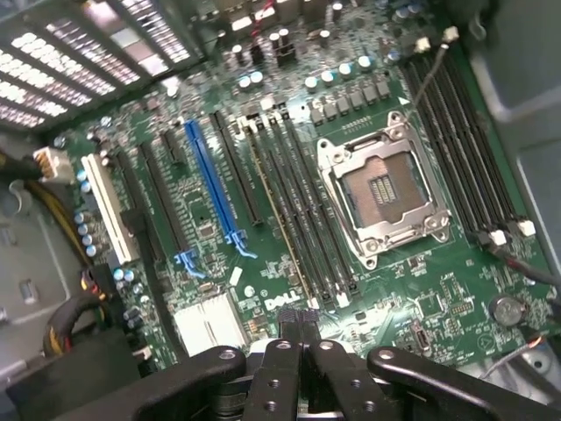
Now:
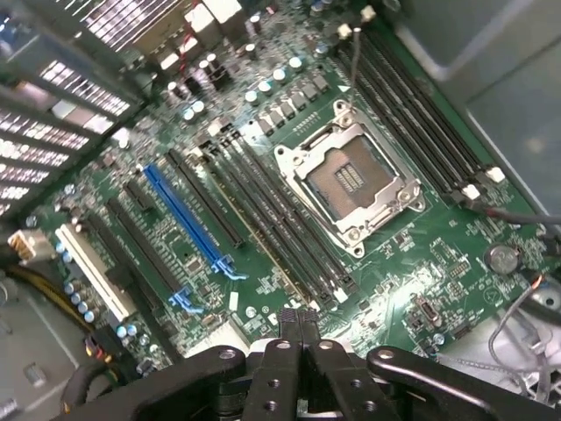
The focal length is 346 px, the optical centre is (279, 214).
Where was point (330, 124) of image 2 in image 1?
[380, 132]
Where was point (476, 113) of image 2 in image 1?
[525, 163]
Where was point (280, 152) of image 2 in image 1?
[323, 145]
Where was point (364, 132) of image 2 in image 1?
[410, 150]
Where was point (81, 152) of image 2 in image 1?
[129, 88]
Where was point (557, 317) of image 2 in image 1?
[541, 382]
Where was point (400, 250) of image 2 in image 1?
[411, 273]
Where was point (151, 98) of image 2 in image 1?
[211, 55]
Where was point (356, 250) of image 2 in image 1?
[368, 261]
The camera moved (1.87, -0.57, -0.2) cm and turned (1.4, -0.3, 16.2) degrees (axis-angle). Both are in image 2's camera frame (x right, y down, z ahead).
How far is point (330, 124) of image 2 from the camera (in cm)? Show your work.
In image 1: (380, 132)
Lens distortion: small
With the camera's turn undone = (380, 132) rotated by (-1.4, 0.3, -16.2) degrees = (356, 116)
Disparity in x = 356 - 330 = 26 px
Pixels from centre = 356 - 279 = 77 px
Depth = (focal length · move right - pixels from centre · move ahead) / disparity = (346 · 1.87 - 77 · (-0.2)) / 26 = (647.02 - (-15.4)) / 26 = 662.42 / 26 = 25.5 cm
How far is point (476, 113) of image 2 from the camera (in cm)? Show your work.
In image 1: (525, 163)
Lens distortion: small
With the camera's turn undone = (525, 163) rotated by (-1.4, 0.3, -16.2) degrees = (504, 105)
Disparity in x = 504 - 476 = 28 px
Pixels from centre = 504 - 279 = 225 px
Depth = (focal length · move right - pixels from centre · move ahead) / disparity = (346 · 1.87 - 225 · (-0.2)) / 28 = (647.02 - (-45)) / 28 = 692.02 / 28 = 24.7 cm
